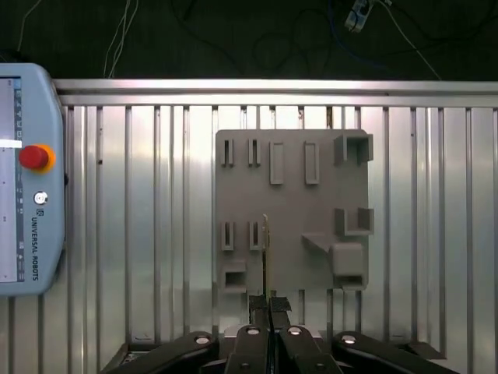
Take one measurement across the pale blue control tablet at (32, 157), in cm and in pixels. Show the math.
Actual size ≈ 29.2 cm
Endpoints: (32, 64), (32, 294)
Size in the image = 294 − 64 = 230 px
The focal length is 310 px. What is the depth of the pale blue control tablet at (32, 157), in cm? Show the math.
Depth = focal length × actual size / size in the image = 310 × 29.2 / 230 = 39.4 cm
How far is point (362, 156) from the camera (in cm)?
40.5
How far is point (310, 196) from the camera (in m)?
0.42
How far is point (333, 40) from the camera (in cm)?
126.6
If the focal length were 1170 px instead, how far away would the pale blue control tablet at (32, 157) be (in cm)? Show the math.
Depth = focal length × actual size / size in the image = 1170 × 29.2 / 230 = 148.5 cm
